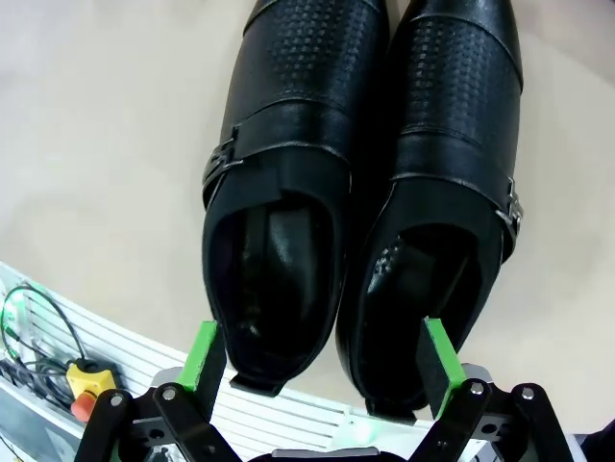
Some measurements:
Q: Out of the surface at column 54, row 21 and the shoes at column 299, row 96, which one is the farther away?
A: The surface at column 54, row 21.
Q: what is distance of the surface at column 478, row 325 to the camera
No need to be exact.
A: Approximately 24 centimetres.
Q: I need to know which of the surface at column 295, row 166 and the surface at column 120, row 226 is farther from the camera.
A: The surface at column 120, row 226.
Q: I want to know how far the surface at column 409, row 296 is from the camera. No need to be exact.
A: Approximately 15 centimetres.
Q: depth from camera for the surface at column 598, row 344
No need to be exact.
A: Approximately 23 centimetres.
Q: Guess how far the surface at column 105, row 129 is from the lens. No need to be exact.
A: Approximately 23 centimetres.
